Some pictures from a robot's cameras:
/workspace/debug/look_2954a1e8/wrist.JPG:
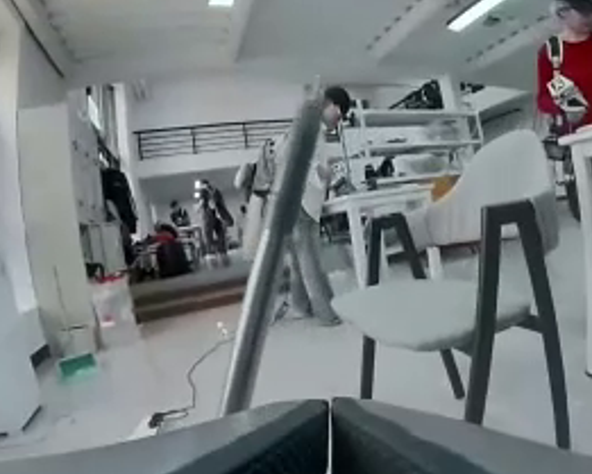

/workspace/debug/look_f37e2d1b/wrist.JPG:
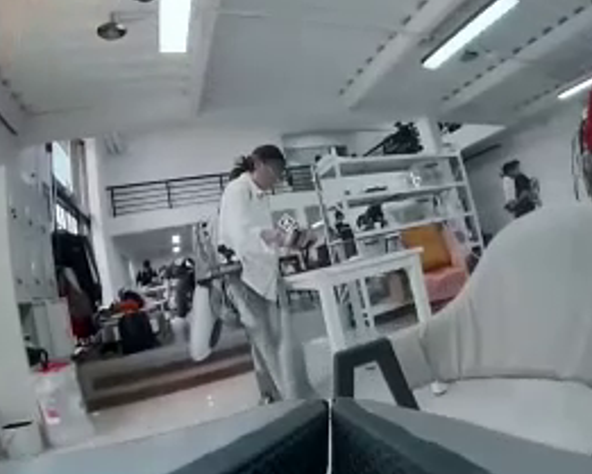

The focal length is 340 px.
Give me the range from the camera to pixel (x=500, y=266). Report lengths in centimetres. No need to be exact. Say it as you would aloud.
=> fifty-two centimetres
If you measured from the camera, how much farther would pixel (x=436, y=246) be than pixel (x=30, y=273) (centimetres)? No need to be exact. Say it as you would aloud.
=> one hundred centimetres
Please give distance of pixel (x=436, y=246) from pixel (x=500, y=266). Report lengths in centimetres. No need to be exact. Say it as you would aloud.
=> two hundred eighty-five centimetres
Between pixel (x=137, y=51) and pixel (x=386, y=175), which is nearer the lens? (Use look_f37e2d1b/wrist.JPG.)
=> pixel (x=137, y=51)
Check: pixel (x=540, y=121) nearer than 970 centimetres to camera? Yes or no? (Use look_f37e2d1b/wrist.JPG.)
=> yes
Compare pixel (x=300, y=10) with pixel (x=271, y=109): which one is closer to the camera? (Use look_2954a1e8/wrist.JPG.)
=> pixel (x=300, y=10)
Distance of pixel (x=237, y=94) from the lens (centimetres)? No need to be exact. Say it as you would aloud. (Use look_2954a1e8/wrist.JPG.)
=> four hundred ninety-eight centimetres
